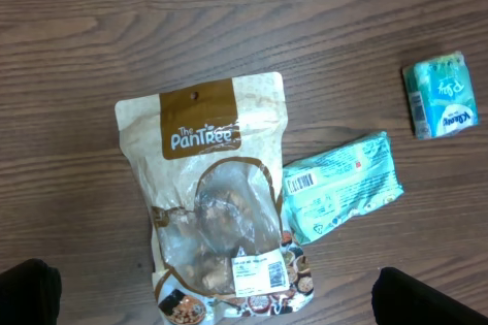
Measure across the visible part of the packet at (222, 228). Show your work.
Actual size ≈ 21.5 cm
Endpoints: (196, 84), (238, 316)
Apparent size = √((238 − 196)² + (316 − 84)²) = 236 px
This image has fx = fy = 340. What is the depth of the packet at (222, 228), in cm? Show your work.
Distance = focal length × actual size ÷ apparent size = 340 × 21.5 ÷ 236 = 31.0 cm
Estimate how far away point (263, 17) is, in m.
0.324
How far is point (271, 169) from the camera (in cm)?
31.7
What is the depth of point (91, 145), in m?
0.315
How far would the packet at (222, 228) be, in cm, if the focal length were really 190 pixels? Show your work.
Distance = focal length × actual size ÷ apparent size = 190 × 21.5 ÷ 236 = 17.3 cm
